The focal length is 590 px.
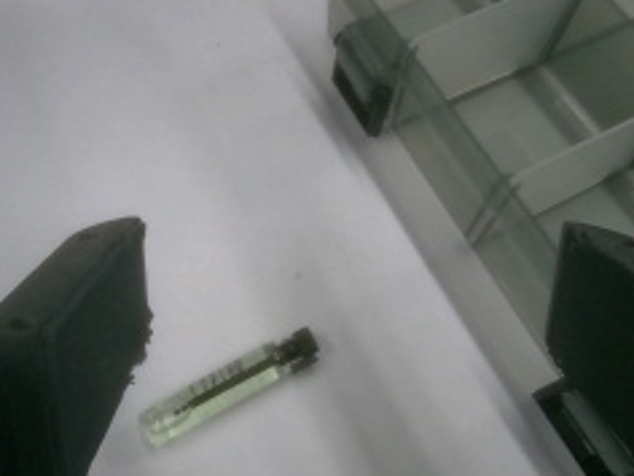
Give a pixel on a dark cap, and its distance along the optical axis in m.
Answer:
(296,350), 0.164 m

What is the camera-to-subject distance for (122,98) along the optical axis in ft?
0.662

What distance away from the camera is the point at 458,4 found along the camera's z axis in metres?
0.217

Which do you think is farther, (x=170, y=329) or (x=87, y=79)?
(x=87, y=79)

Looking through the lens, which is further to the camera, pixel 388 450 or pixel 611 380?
pixel 388 450

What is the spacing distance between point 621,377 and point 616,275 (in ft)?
0.046

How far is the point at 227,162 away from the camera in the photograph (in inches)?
7.61

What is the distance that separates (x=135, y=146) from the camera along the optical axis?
0.195 meters

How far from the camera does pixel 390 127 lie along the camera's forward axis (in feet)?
0.629

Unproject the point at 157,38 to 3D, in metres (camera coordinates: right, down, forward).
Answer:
(-0.060, -0.074, 0.212)

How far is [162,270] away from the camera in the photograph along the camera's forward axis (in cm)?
17.9

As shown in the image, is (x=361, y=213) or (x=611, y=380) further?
(x=361, y=213)

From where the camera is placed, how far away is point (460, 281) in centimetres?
18.0

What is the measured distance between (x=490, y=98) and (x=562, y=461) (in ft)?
0.382

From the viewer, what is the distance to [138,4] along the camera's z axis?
21.8 cm

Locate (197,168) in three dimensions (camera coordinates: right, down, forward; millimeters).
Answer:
(-40, -23, 192)

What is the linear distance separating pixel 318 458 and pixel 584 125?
140 mm

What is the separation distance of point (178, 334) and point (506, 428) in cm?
9.6
